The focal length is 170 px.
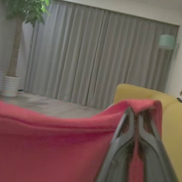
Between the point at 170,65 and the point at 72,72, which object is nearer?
the point at 170,65

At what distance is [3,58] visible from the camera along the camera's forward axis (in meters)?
3.332

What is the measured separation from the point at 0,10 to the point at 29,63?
1099 mm

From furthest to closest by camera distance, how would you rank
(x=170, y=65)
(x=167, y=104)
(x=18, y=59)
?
(x=18, y=59) → (x=170, y=65) → (x=167, y=104)

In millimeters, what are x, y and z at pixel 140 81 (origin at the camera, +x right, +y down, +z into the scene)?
(998, -192, 3376)

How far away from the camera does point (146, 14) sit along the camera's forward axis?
3.232m

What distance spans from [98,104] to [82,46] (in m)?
1.209

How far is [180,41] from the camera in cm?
271.9

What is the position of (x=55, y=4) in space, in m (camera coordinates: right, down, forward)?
(-0.685, -1.715, 3.734)

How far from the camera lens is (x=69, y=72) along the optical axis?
3731 millimetres

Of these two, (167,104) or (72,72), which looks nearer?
(167,104)

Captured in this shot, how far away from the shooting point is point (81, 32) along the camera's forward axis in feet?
11.930

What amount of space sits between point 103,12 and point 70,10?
26.17 inches

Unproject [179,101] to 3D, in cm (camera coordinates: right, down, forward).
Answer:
(79.8, 9.4, 142.8)

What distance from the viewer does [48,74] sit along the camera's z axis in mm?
3832

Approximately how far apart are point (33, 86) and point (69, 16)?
1.607m

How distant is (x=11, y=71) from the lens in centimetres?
328.7

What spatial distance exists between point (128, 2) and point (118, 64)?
1201 millimetres

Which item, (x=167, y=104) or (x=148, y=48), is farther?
(x=148, y=48)

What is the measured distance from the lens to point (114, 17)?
136.35 inches

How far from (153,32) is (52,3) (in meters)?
2.094

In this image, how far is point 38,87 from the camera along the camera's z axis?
3883mm

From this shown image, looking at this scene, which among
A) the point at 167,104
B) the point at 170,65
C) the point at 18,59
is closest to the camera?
the point at 167,104
